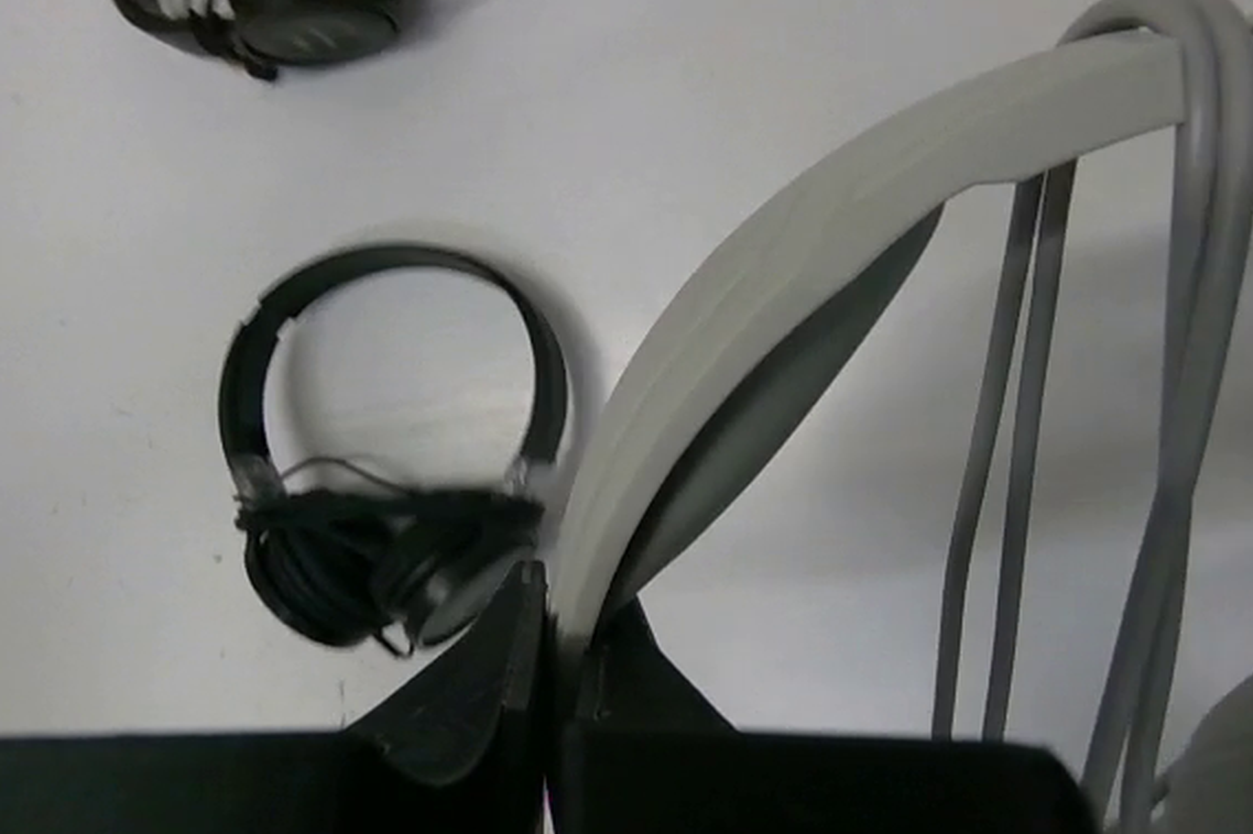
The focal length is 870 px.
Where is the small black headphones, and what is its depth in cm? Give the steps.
Position in the image: (349, 566)
Endpoints: (362, 639), (412, 246)
Apparent size = √((412 - 362)² + (639 - 246)²) = 396 px
Real size ≈ 16.7 cm
Distance from the camera = focal length · real size / apparent size = 870 · 16.7 / 396 = 36.7 cm
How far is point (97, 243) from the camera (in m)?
0.43
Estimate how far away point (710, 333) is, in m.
0.10
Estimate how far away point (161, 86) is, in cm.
41.2
